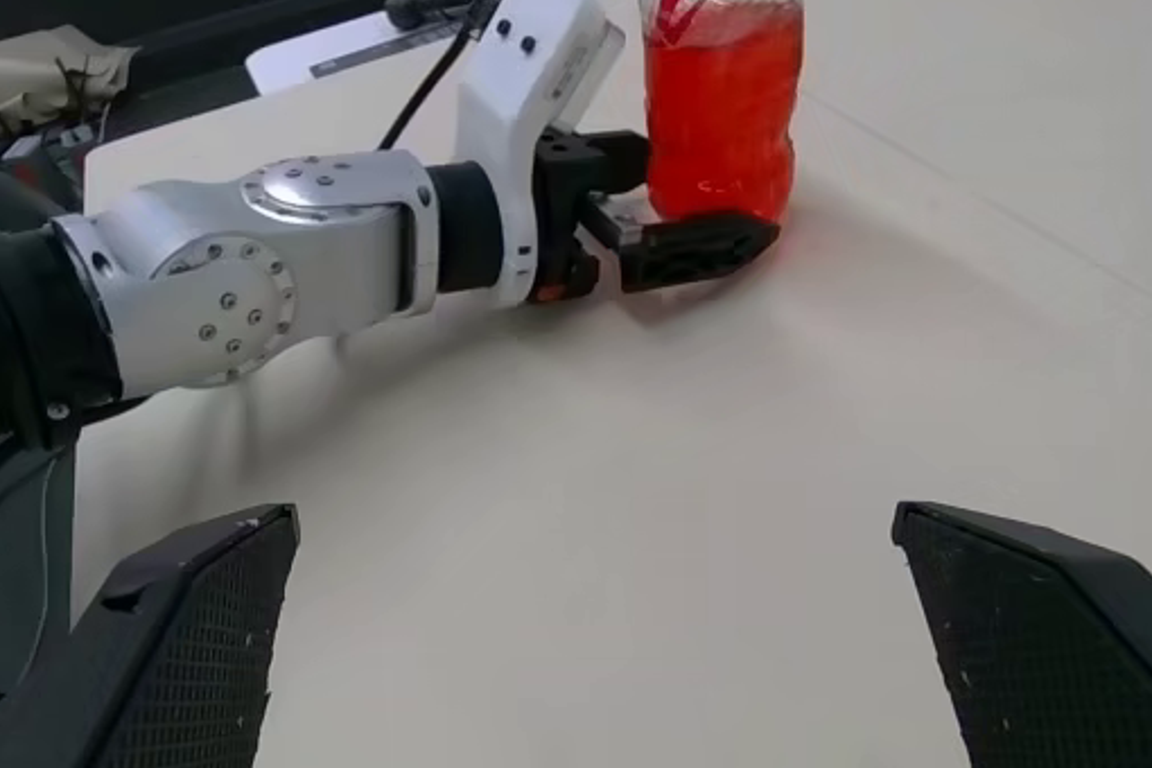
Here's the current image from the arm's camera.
What is the longest measurement of the red drink at (x=721, y=89)? Answer in a sentence.
Answer: I'd guess 7.9 cm.
